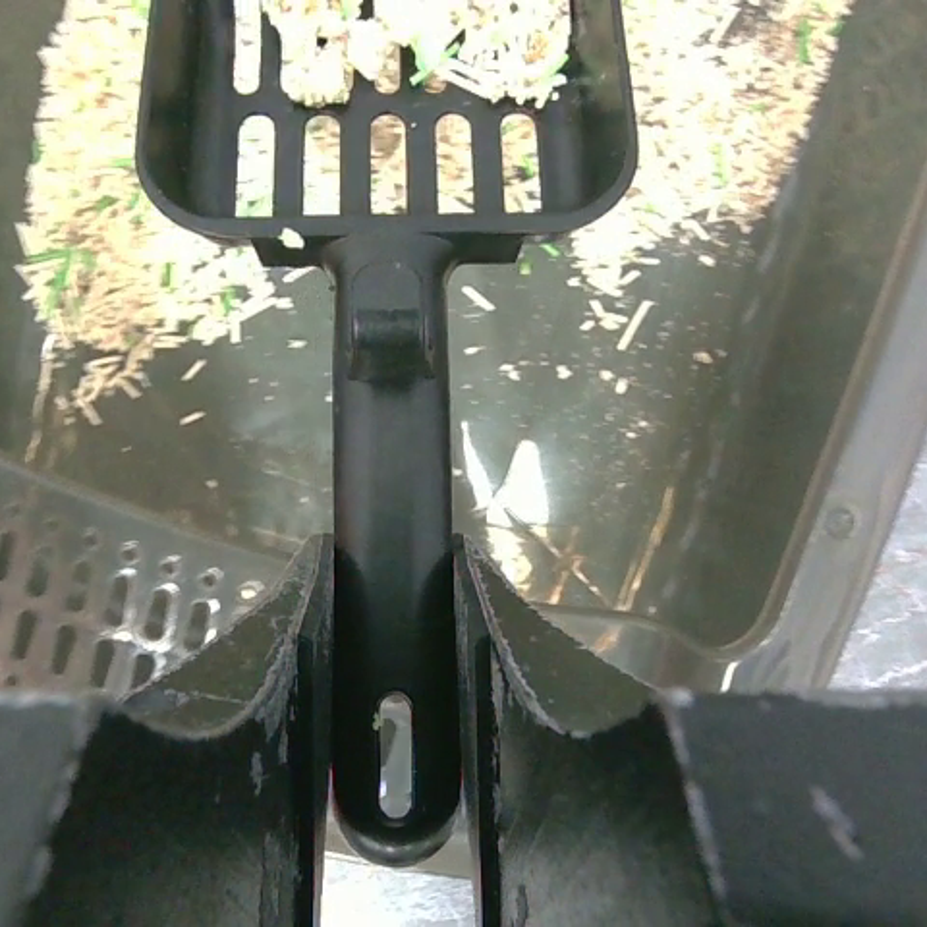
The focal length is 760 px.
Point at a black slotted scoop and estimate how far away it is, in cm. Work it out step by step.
Position in the image: (391, 261)
Edges: (386, 93), (386, 862)
Size in the image = 862 - 93 = 769 px
Real size ≈ 14.4 cm
Depth = focal length · real size / size in the image = 760 · 14.4 / 769 = 14.2 cm
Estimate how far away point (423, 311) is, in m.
0.133
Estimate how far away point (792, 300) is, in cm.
22.1
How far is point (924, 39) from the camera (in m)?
0.195
